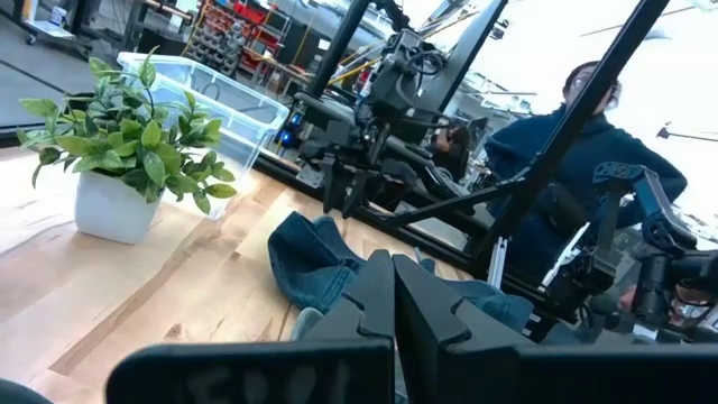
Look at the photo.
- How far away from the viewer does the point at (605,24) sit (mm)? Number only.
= 2953
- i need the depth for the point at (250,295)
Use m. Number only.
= 0.385
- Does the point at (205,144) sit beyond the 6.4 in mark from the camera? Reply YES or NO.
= YES.
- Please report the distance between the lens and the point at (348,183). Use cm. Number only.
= 61.2
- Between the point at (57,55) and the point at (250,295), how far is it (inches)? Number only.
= 133.8
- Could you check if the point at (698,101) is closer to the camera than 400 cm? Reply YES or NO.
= YES.
